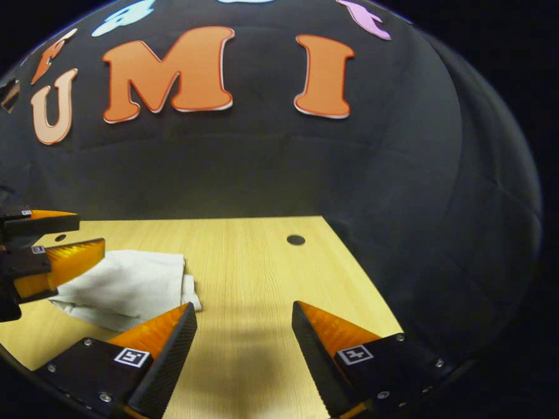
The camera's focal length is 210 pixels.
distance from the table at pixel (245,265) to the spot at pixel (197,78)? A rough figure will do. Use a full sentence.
The real-world distance between the table at pixel (245,265) and the spot at pixel (197,78) is approximately 0.54 m.
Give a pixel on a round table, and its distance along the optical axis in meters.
I can't see the round table here.
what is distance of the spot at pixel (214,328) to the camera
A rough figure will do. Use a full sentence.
Along the camera's viewing axis, the spot at pixel (214,328) is 0.28 m out.
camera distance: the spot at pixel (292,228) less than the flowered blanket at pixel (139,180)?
I can't find the flowered blanket in this picture.
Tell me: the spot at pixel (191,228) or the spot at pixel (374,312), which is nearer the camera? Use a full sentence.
Out of the spot at pixel (191,228) and the spot at pixel (374,312), closest to the camera is the spot at pixel (374,312).
